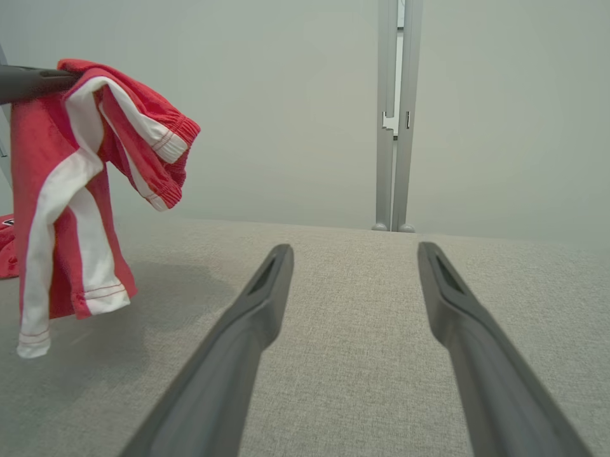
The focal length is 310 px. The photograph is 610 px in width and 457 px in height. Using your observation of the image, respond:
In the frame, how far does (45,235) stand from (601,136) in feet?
2.71

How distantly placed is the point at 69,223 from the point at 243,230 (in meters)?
0.27

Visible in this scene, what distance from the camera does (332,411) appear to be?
0.700ft

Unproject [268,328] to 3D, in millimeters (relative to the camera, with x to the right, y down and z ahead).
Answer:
(-10, 27, 86)

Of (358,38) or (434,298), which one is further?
(358,38)

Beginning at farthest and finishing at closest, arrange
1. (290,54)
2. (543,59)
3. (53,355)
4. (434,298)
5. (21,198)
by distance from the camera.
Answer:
(290,54)
(543,59)
(53,355)
(21,198)
(434,298)

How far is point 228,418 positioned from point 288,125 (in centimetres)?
71.5

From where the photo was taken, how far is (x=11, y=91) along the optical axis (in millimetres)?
221

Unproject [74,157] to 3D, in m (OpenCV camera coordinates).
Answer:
(-0.161, -0.050, 0.235)

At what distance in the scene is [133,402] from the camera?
9.47 inches

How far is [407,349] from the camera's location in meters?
0.25

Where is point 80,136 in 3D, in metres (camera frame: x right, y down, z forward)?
(-0.158, -0.066, 0.237)

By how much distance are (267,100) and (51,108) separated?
52.8cm

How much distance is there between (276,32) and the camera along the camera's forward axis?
0.65 metres

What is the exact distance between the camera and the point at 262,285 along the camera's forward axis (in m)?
0.09

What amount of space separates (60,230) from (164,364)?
0.418 ft

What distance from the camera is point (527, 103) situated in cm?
55.3

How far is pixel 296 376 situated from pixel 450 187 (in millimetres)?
582

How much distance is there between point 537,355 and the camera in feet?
0.76

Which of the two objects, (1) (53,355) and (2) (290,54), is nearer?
(1) (53,355)

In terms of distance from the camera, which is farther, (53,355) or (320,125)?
(320,125)

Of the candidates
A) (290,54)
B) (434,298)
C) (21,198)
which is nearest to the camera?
(434,298)

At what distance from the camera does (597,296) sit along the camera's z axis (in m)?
0.28
